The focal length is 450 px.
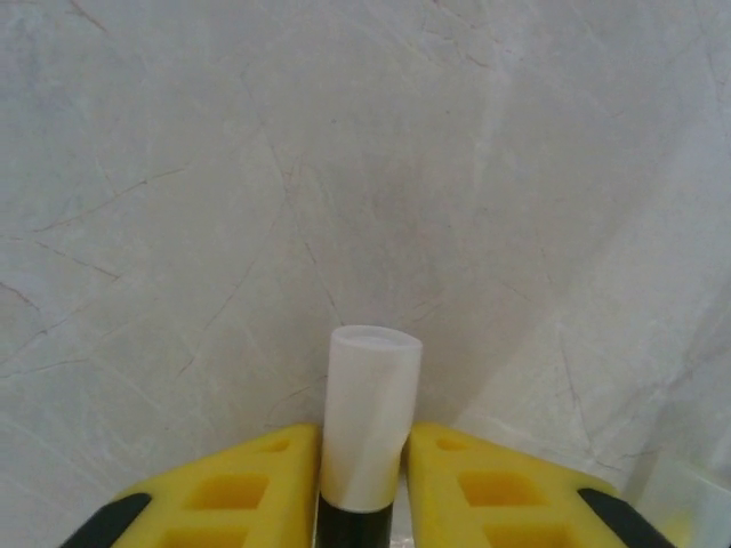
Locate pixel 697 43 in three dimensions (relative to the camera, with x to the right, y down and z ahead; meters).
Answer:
(0.066, -0.045, 0.087)

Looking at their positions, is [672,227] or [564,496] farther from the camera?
[672,227]

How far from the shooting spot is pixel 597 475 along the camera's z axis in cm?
9.7

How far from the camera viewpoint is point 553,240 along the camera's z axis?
90 millimetres

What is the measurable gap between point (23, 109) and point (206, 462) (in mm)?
74

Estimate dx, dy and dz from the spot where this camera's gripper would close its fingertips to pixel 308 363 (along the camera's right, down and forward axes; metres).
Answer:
(-0.011, -0.017, -0.001)

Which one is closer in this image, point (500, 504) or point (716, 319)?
point (500, 504)

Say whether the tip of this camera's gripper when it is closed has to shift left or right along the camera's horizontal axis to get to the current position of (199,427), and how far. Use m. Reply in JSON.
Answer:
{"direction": "left", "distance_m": 0.034}

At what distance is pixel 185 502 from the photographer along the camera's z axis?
2.48 inches

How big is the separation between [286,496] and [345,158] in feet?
0.195

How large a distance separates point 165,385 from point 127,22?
7.0 cm

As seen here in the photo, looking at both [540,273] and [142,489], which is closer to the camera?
[142,489]

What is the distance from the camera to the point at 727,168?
0.294 feet

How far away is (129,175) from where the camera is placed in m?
0.086

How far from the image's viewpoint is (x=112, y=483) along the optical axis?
3.66 inches

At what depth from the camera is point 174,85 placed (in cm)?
8.4

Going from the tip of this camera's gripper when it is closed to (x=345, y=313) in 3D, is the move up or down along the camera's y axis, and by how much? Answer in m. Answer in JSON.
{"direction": "up", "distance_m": 0.028}

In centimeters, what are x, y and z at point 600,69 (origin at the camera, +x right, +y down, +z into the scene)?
(4.7, -4.0, 8.7)

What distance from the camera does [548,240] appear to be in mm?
90

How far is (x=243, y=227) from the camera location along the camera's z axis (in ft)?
0.288

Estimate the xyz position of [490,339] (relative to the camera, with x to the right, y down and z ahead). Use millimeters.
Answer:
(27, 13, 92)

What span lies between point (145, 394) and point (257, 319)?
0.092 feet

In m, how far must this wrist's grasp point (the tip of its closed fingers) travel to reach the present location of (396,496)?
0.014

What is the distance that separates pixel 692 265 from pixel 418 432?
6.6 centimetres

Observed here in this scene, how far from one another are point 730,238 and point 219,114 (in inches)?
4.16
